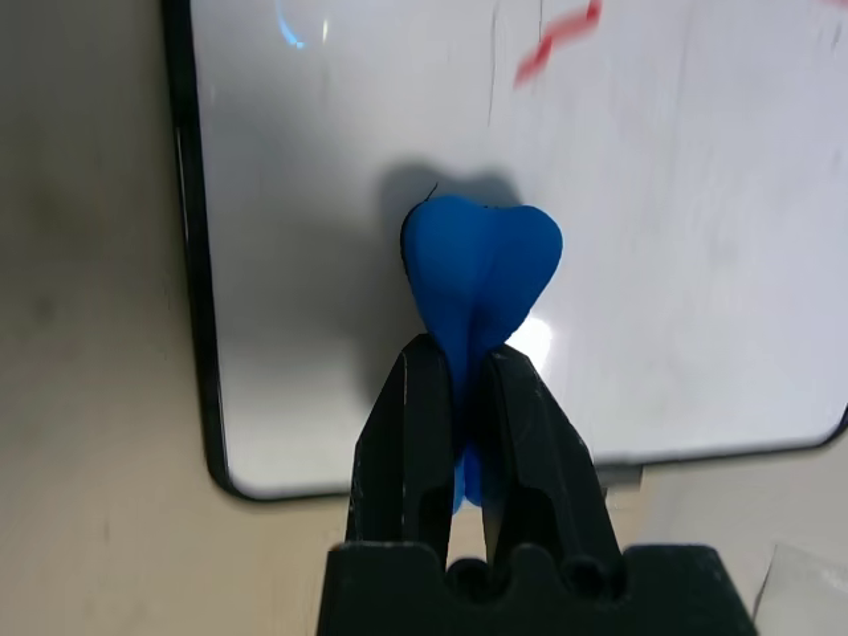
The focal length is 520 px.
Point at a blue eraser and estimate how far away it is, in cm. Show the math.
Position in the image: (481, 273)
Edge pixels: (404, 261), (515, 328)
Size in the image = √((515 − 404)² + (328 − 261)²) = 130 px
Real size ≈ 2.8 cm
Distance from the camera = focal length × real size ÷ size in the image = 520 × 2.8 ÷ 130 = 11.2 cm
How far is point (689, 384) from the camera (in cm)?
15.3
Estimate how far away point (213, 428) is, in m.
0.124
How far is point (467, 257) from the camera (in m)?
0.110
